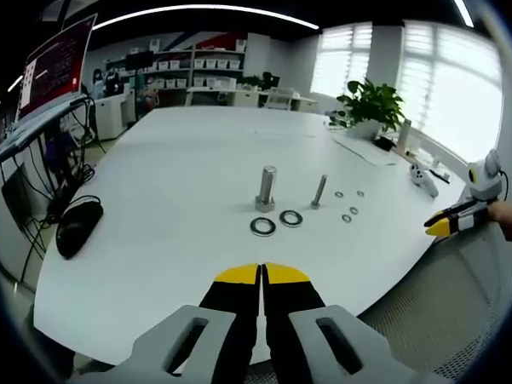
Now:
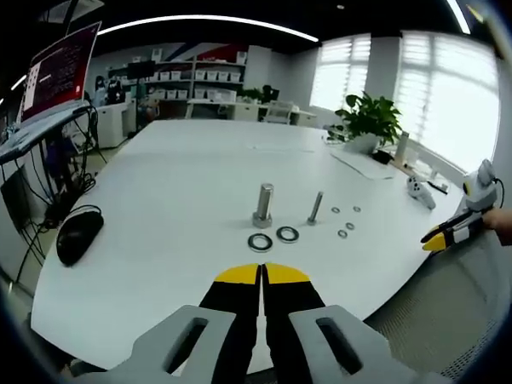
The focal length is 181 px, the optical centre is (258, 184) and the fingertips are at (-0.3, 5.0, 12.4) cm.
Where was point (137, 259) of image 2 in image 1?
[137, 248]
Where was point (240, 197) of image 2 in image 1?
[241, 183]
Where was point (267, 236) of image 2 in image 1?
[270, 220]
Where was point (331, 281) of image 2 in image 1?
[334, 268]
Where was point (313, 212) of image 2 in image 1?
[317, 196]
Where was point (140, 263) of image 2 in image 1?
[141, 252]
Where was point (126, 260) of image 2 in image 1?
[126, 250]
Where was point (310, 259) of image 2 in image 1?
[313, 245]
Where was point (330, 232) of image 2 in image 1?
[334, 216]
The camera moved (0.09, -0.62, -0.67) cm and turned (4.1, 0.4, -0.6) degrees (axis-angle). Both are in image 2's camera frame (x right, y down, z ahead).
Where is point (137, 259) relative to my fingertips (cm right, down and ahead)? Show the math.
Match in image 1: (137, 248)
Lens distortion: too large to triangulate
Depth ≈ 18.5 cm
Right of the camera ≈ -16.0 cm
Down from the camera ≈ 10.0 cm
Offset = (right, down, depth) − fingertips = (-16.0, 10.0, 18.5) − (-0.3, 5.0, 12.4) = (-15.7, 5.0, 6.1) cm
If I closed now, would that point be between the fingertips? no
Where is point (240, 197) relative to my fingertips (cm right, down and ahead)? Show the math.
Match in image 1: (241, 183)
Lens distortion: small
Without the rotation = (241, 183) rotated by (-4.1, -0.4, 0.6) degrees = (240, 196)
Disparity in y = 196 − 197 = -1 px, too small to triangulate
Depth ≈ 35.3 cm
Right of the camera ≈ -3.4 cm
Down from the camera ≈ 2.7 cm
Offset = (right, down, depth) − fingertips = (-3.4, 2.7, 35.3) − (-0.3, 5.0, 12.4) = (-3.1, -2.3, 22.9) cm
If I closed now, would that point be between the fingertips? no
